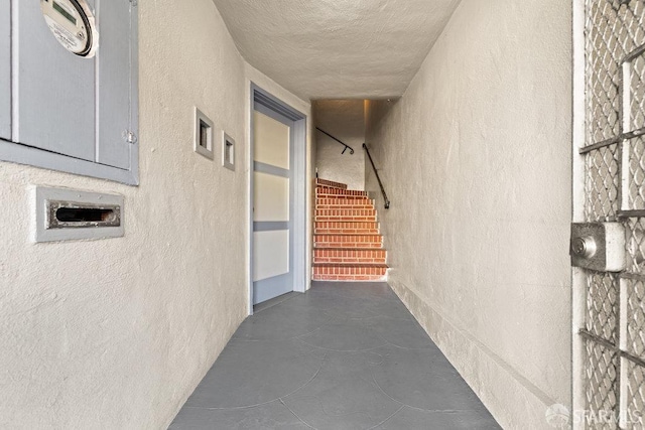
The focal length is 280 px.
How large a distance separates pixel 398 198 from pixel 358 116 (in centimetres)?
356

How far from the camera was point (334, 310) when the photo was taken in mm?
2607

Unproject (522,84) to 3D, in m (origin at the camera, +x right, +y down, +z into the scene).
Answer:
(0.80, -0.52, 1.10)

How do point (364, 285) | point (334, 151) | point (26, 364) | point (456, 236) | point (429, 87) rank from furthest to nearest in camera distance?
point (334, 151) > point (364, 285) > point (429, 87) > point (456, 236) > point (26, 364)

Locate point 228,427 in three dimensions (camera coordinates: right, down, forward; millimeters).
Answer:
(-405, 914, 1192)

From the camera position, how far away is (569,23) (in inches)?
35.2

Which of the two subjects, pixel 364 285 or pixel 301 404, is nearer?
pixel 301 404

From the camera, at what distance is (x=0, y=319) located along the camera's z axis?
571mm

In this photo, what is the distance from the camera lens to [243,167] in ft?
7.73

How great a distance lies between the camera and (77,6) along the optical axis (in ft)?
2.43

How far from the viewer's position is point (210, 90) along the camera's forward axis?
1.66 m

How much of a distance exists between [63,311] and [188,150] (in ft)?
2.92

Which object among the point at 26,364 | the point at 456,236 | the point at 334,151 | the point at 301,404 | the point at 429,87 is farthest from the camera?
the point at 334,151

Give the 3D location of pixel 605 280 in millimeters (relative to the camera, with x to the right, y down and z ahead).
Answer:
(778, 180, 764)

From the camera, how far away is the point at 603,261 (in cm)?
72

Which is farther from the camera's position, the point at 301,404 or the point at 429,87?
the point at 429,87

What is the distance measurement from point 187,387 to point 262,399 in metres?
0.36

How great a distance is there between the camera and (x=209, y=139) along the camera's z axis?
64.7 inches

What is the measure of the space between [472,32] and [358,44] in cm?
80

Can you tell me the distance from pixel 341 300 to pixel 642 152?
8.33 feet

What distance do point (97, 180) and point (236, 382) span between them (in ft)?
4.02

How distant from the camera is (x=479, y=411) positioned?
4.24 feet
